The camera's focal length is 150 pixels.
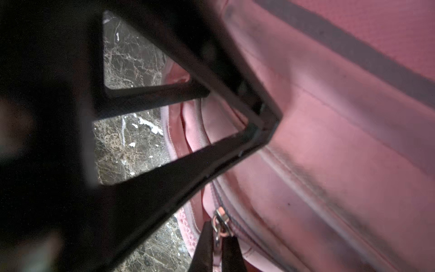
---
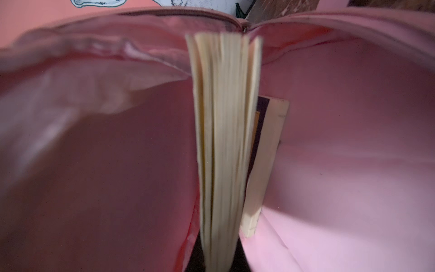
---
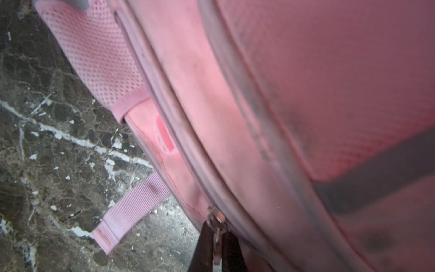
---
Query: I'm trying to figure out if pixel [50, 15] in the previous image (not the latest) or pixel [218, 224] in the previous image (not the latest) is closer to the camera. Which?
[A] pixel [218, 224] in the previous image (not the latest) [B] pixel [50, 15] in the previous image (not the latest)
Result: [A] pixel [218, 224] in the previous image (not the latest)
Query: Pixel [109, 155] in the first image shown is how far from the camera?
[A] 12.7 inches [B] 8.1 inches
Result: [B] 8.1 inches
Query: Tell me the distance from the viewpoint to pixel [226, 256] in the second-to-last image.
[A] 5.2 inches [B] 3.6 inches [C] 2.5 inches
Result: [C] 2.5 inches
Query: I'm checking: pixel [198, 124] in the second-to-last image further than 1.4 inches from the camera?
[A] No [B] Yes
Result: [B] Yes
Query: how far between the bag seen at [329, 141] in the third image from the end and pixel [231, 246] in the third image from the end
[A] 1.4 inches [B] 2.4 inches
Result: [B] 2.4 inches
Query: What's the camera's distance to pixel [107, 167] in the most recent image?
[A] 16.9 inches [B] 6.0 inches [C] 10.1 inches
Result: [B] 6.0 inches
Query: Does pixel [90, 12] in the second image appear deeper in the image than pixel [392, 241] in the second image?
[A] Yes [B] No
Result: [A] Yes
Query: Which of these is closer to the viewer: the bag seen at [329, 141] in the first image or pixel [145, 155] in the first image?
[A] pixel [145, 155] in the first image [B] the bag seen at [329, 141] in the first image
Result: [B] the bag seen at [329, 141] in the first image
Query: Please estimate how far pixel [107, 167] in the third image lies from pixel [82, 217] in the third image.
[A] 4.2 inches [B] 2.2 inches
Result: [B] 2.2 inches
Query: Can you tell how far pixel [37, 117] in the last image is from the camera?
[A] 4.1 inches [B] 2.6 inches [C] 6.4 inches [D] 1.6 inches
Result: [C] 6.4 inches
